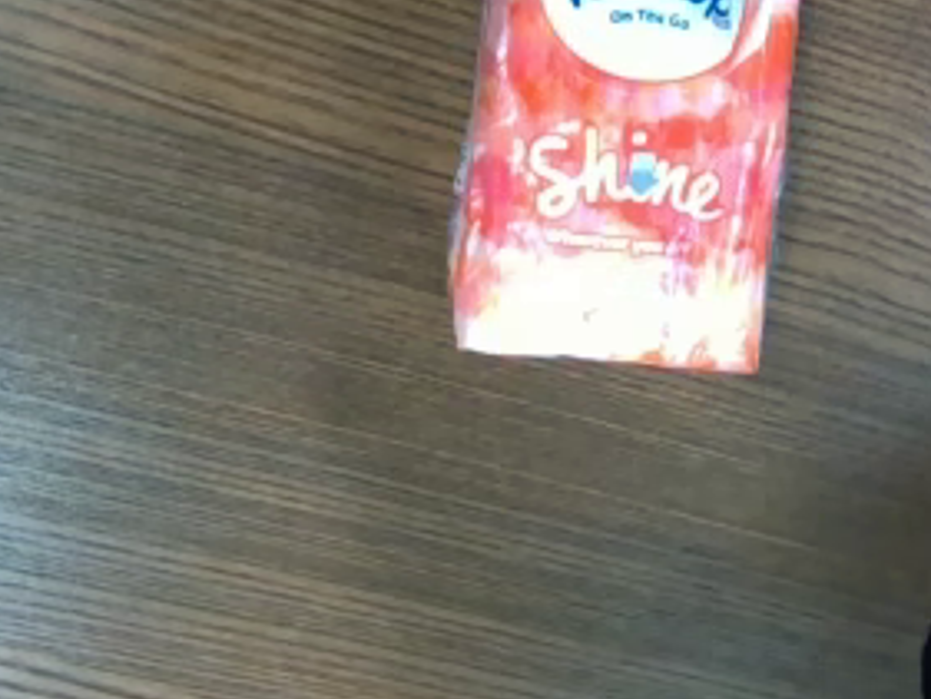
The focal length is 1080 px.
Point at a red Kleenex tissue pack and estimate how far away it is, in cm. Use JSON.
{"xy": [637, 130], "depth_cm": 17.4}
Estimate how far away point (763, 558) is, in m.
0.229
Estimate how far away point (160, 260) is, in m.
0.211
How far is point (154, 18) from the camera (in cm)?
20.0
